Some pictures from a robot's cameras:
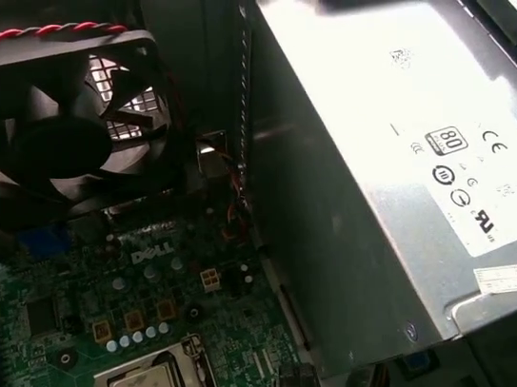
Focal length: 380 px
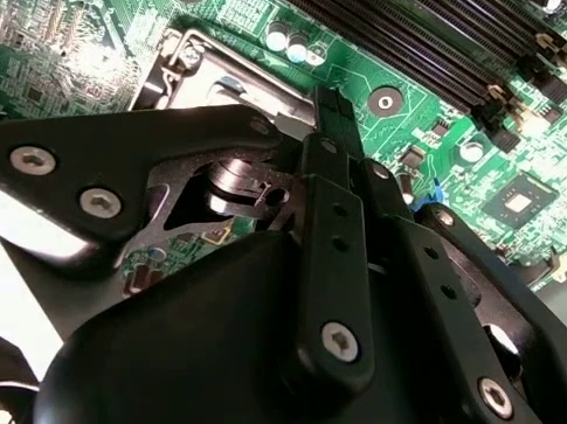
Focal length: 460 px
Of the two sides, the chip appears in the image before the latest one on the left.
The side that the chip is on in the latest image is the right.
